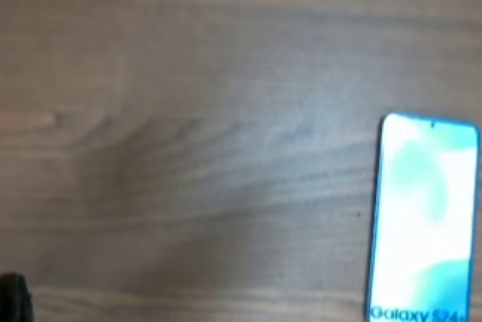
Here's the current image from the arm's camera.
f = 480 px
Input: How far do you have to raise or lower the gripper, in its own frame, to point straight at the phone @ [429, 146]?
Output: Move the gripper 9.5 centimetres down.
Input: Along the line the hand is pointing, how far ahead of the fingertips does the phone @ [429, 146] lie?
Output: 24.4 centimetres ahead.
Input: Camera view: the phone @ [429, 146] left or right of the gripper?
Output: Right for the phone @ [429, 146].
